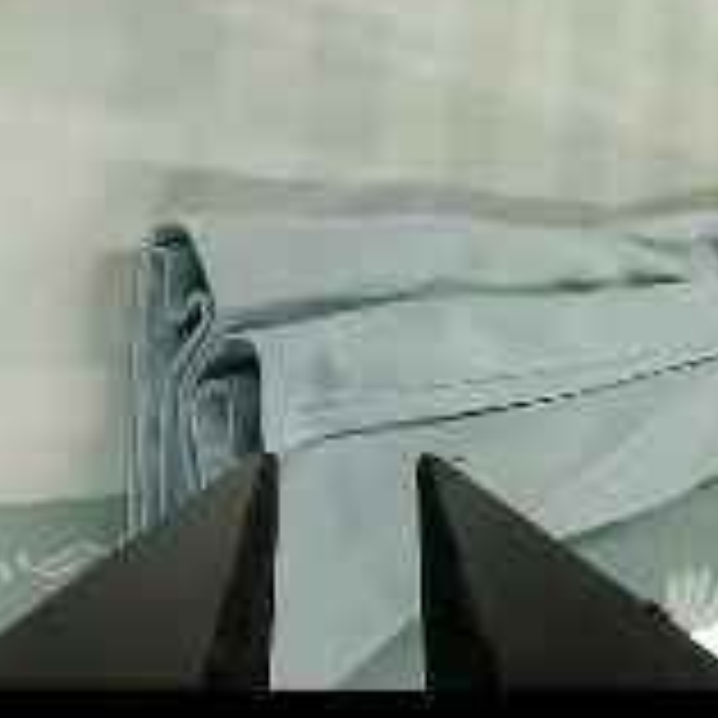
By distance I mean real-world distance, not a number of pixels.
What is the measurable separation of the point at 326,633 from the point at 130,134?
0.18m

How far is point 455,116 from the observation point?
17.11 inches

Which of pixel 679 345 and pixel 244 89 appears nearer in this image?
pixel 244 89

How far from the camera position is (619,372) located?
1.591 ft

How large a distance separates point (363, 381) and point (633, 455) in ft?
0.62

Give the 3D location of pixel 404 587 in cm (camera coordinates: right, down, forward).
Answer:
(1.7, 8.6, 41.5)

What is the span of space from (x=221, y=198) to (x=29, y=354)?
0.08m

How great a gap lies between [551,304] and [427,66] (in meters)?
0.11

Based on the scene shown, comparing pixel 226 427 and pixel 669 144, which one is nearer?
pixel 226 427

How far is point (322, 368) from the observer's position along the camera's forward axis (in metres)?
0.36

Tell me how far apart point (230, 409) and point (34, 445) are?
0.06 meters

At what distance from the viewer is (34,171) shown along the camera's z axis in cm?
31.2

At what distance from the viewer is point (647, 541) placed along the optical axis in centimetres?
56.6

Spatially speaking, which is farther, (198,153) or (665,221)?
(665,221)

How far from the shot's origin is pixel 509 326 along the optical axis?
0.43 m

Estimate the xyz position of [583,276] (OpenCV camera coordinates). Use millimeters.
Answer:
(99, -36, 485)

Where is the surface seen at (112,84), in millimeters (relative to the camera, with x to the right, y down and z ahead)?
(-74, -82, 327)

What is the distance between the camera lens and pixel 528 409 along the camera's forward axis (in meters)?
0.45

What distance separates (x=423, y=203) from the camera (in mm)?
426

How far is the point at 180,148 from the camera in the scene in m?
0.34

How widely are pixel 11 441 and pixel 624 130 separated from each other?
13.08 inches
